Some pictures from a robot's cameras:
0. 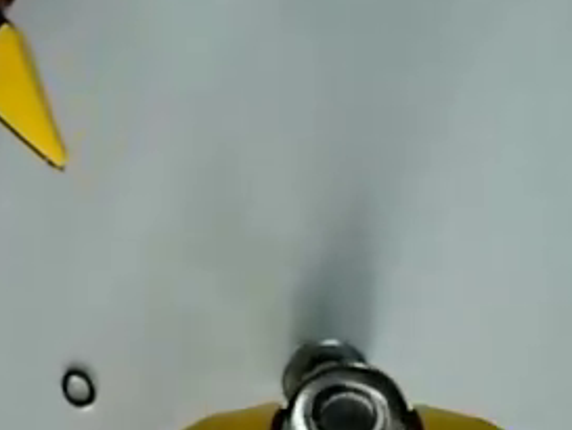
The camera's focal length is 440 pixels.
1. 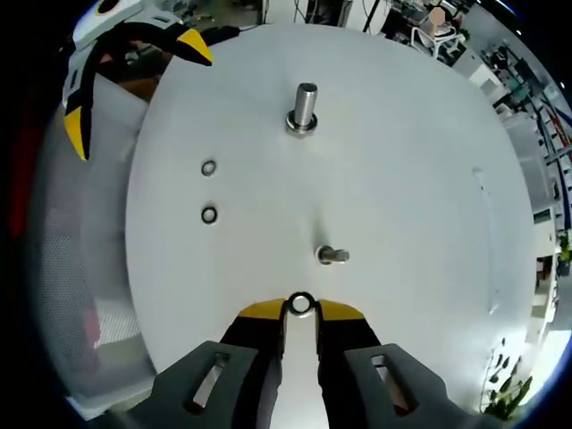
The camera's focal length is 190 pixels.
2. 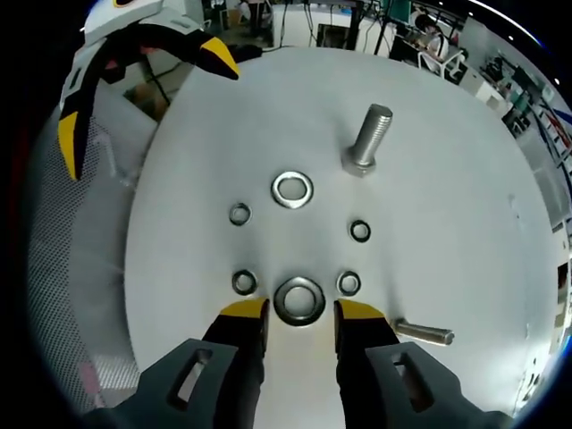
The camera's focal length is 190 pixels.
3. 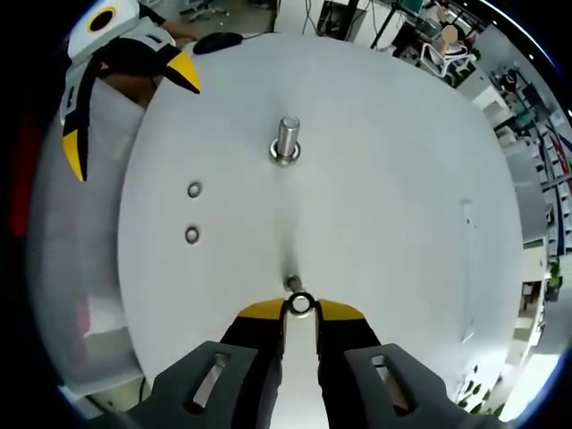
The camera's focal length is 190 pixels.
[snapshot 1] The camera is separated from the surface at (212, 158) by 193 mm.
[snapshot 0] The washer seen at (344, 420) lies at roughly 123 mm from the camera.
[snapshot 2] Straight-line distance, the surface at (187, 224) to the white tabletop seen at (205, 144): 91 mm.
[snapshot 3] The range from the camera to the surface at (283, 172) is 218 mm.
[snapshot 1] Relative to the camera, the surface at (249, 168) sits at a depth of 193 mm.
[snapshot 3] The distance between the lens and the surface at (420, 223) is 232 mm.
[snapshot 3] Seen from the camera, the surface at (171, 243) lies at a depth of 184 mm.
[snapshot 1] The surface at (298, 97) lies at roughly 152 mm from the camera.
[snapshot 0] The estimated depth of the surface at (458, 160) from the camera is 197 mm.
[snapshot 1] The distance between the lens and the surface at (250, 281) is 172 mm.
